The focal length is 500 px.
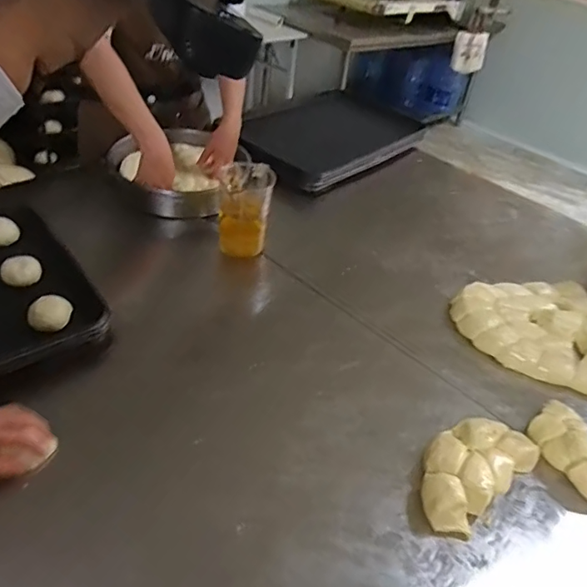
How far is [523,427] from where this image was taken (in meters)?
0.754

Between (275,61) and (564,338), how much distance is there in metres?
2.182

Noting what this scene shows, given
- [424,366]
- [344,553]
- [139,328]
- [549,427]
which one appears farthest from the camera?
[139,328]

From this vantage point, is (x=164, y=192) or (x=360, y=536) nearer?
(x=360, y=536)

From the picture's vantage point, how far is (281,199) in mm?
1165

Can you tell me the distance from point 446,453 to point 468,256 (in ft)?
1.849

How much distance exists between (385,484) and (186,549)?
26.6 cm

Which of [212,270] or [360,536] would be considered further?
[212,270]

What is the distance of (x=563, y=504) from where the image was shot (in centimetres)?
70.3

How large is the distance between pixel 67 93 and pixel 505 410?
1.469m

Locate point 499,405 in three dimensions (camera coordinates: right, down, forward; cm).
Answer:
(32.5, 17.7, 78.5)

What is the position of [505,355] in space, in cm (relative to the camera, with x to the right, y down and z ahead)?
(36.6, 10.6, 86.2)

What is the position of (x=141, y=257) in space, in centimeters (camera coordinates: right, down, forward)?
(-34.7, -8.2, 114.8)

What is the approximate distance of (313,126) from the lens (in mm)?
1702

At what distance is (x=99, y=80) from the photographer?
101.4cm

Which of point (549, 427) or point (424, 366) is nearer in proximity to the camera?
point (549, 427)

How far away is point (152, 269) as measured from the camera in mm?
1155

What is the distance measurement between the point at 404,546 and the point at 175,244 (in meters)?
0.779

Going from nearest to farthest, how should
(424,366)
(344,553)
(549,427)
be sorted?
1. (344,553)
2. (549,427)
3. (424,366)

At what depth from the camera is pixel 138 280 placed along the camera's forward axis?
1166 millimetres

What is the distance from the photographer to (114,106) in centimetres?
102.4

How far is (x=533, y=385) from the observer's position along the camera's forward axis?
818 millimetres

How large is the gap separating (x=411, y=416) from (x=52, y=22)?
68.2 centimetres
